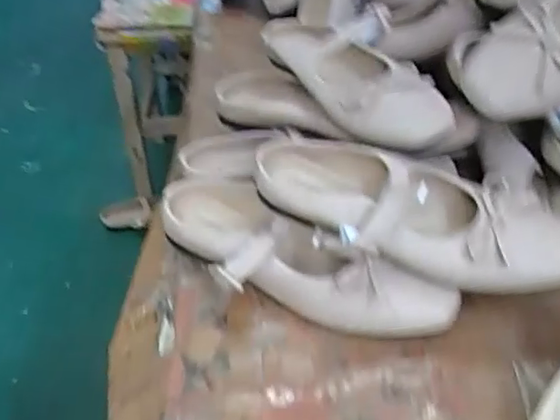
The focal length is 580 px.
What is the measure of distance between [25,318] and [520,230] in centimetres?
124.3

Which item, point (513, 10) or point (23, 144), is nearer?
point (513, 10)

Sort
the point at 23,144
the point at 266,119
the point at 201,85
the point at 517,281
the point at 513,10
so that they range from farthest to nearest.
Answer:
the point at 23,144, the point at 201,85, the point at 266,119, the point at 513,10, the point at 517,281

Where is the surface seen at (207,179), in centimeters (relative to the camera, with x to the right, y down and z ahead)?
(-6.4, -2.7, 50.8)

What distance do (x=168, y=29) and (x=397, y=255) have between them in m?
0.937

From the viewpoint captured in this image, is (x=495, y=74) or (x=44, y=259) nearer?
(x=495, y=74)

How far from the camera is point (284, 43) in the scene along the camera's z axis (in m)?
0.588

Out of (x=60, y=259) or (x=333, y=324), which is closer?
(x=333, y=324)

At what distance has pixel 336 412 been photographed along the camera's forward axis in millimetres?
397

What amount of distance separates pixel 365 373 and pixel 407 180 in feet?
0.482

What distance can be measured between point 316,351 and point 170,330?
11.4cm

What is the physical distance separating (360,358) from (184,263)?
0.169m

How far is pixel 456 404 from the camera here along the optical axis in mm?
396

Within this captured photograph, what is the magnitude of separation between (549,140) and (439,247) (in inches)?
6.23

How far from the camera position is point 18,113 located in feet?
6.078

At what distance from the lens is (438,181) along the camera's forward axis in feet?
1.484

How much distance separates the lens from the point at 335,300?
417 millimetres

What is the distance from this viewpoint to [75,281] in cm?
138.1

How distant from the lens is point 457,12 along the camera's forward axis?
1.692 feet

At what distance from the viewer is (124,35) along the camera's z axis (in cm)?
120.8

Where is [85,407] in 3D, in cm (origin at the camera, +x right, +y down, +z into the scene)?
(-39.5, 40.2, 117.5)

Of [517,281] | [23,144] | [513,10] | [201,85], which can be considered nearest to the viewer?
[517,281]

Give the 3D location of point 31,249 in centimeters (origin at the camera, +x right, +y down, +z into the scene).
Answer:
(-63.5, 10.0, 148.1)
